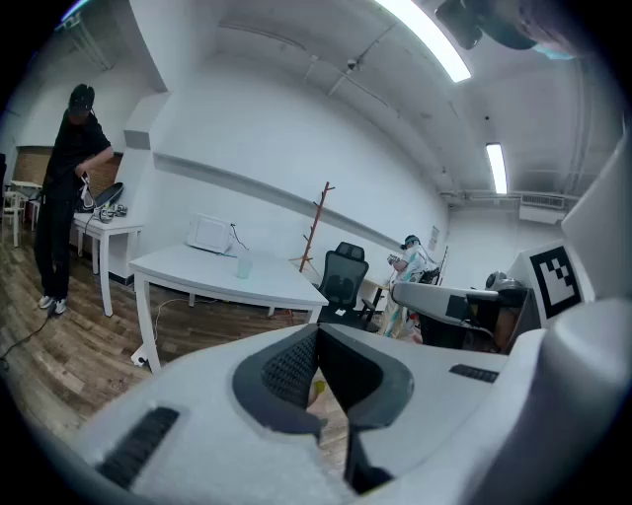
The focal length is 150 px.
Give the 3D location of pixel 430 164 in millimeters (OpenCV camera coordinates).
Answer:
(2153, -1633, 2144)

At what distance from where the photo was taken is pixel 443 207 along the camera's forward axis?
3.005 metres

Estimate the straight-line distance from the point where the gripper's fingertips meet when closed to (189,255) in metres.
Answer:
1.000

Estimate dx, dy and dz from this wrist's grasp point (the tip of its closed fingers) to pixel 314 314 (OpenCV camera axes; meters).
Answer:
(-0.012, 0.300, 0.682)

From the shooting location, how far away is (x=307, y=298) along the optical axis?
29.77 inches

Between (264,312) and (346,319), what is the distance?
1.026 metres

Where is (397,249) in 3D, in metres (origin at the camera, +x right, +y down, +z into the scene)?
(1.518, -0.036, 2.541)

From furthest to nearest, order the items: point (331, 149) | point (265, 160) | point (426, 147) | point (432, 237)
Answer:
point (432, 237), point (426, 147), point (331, 149), point (265, 160)

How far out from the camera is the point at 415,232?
2.565m

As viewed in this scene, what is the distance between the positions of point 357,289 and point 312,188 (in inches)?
49.79

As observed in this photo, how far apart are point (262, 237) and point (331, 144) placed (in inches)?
56.21

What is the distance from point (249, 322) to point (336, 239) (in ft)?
4.864

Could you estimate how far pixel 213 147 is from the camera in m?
1.138

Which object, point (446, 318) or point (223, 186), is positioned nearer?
point (446, 318)

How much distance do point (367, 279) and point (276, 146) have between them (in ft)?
7.102

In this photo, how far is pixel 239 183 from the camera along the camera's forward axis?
1.445m

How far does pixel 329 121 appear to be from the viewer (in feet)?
5.070

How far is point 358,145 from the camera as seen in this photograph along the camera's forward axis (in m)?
1.771

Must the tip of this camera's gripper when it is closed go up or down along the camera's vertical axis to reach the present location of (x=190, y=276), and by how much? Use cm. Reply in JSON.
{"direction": "down", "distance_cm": 5.9}

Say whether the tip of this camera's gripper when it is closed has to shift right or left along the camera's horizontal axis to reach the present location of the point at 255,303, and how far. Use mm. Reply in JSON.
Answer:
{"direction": "left", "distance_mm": 286}

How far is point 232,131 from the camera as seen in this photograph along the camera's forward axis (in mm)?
1171

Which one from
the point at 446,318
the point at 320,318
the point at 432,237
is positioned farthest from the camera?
the point at 432,237

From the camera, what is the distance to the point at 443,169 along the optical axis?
2.088 m

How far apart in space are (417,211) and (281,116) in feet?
8.987

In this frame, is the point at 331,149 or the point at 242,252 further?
the point at 331,149

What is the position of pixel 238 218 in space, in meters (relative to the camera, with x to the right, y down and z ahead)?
(-0.838, -0.357, 1.503)

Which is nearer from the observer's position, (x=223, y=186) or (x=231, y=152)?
(x=231, y=152)
